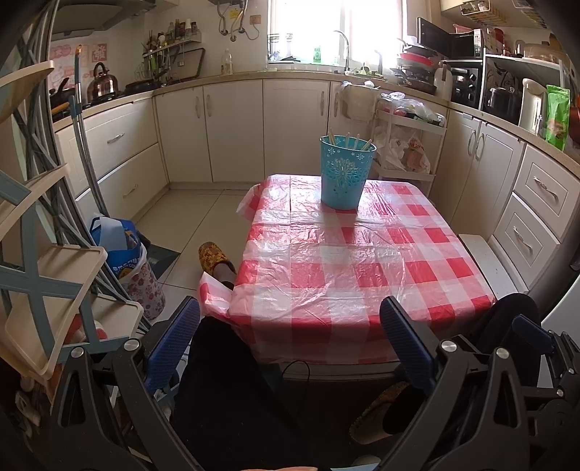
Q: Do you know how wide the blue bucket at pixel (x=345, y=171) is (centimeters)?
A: 11.3 cm
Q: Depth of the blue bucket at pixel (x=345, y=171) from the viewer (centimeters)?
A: 47.0 cm
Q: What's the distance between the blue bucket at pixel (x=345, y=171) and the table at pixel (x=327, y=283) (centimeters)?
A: 25.6 cm
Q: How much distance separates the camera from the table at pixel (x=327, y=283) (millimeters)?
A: 353 mm
